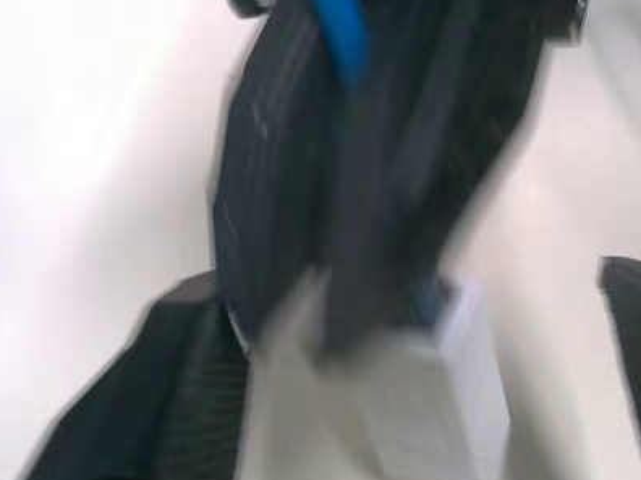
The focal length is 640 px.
If I'm looking through this camera, how far away is the white coupler seen at 431,390?
[1] 18.5 cm
[2] 35.2 cm
[3] 9.7 cm
Answer: 3
How far is the white coupler seen at 431,390 away from the spot at 233,282?
[1] 3.9 cm
[2] 1.8 cm
Answer: 1
please estimate depth for the spot at 233,282
[1] 4.1 cm
[2] 7.6 cm
Answer: 2
